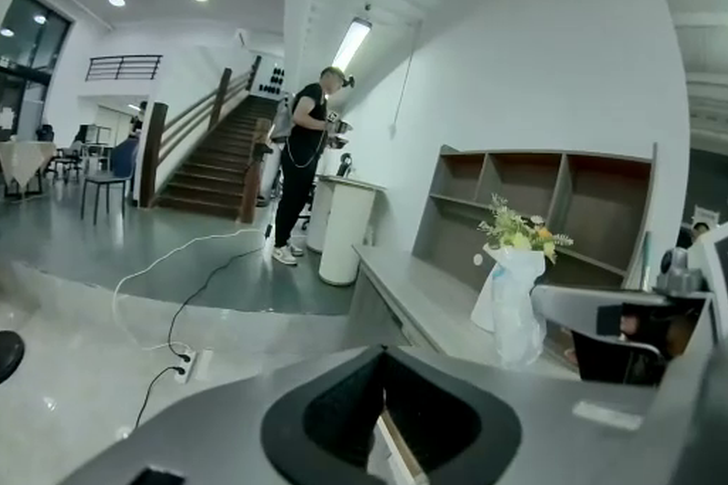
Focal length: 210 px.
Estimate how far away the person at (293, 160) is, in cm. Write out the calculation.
Real size ≈ 26.5 cm
Opposite edges: (280, 157), (315, 167)
Apparent size = √((315 − 280)² + (167 − 157)²) = 36 px
Depth = focal length × real size ÷ apparent size = 210 × 26.5 ÷ 36 = 154.6 cm
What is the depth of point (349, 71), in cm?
282.4
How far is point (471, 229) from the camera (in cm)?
93.3
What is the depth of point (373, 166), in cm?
212.5
